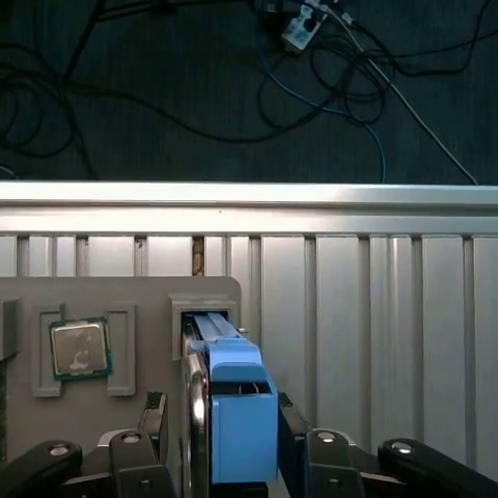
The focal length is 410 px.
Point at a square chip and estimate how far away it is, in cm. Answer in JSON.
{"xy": [80, 348], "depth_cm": 26.2}
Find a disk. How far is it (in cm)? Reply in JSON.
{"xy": [231, 364], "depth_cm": 12.9}
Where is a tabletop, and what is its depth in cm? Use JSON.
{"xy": [387, 343], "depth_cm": 29.7}
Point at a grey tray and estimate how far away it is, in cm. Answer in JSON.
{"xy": [23, 301], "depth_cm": 27.3}
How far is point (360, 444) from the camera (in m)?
0.292
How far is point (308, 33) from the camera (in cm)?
117.8
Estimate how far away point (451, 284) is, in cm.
30.2
